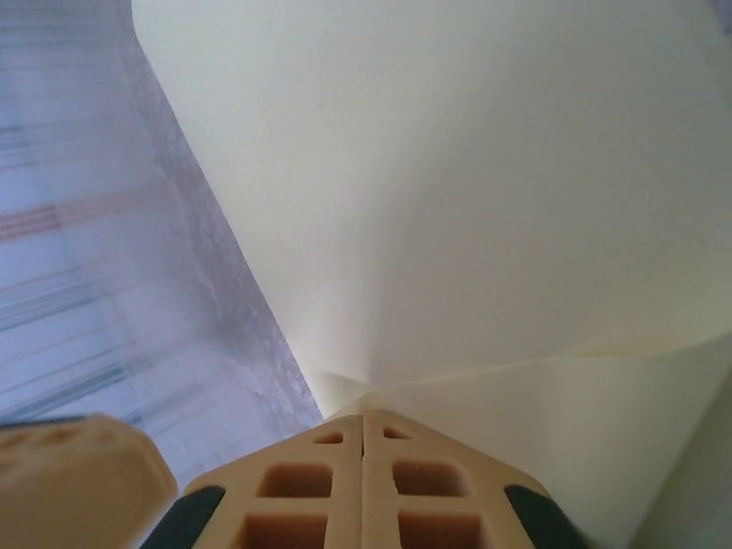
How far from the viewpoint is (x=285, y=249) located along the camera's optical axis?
3.87 inches

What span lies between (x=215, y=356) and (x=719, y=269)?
16.9cm

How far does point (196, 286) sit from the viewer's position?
0.549 ft

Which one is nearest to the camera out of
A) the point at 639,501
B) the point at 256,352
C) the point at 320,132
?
the point at 639,501

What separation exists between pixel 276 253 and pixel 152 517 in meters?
0.061

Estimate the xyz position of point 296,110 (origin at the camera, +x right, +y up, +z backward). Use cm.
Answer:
(-1.1, 2.7, -7.6)

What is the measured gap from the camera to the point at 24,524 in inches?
3.14

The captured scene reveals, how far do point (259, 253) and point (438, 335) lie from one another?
0.190ft

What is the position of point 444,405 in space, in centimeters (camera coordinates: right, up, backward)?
(1.3, -2.2, -7.4)

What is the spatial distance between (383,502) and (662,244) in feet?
0.151

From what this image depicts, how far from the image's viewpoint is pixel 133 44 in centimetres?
13.3

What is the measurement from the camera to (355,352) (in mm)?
90

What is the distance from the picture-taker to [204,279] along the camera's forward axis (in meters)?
0.156

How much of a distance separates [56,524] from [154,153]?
0.111 meters

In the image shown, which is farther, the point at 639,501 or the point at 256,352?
the point at 256,352

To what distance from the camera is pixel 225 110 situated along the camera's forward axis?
0.318 feet

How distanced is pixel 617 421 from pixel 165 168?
0.146 meters

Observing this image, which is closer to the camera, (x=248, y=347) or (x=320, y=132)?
(x=320, y=132)

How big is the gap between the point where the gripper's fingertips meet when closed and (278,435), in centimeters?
6.7

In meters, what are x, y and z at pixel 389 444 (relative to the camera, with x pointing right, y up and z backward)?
(0.004, -0.029, -0.077)

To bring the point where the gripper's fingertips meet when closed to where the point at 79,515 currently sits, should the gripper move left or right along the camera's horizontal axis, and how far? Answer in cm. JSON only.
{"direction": "left", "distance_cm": 5.5}

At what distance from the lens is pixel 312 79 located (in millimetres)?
70

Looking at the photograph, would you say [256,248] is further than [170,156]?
No

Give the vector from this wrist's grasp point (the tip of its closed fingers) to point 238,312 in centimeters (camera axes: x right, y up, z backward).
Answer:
(-3.9, 2.1, -4.6)

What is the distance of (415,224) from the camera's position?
65 mm

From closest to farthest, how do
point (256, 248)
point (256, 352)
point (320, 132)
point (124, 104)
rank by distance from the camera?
point (320, 132) < point (256, 248) < point (256, 352) < point (124, 104)

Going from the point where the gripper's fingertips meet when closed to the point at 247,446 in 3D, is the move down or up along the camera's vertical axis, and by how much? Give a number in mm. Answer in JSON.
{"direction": "down", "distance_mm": 39}
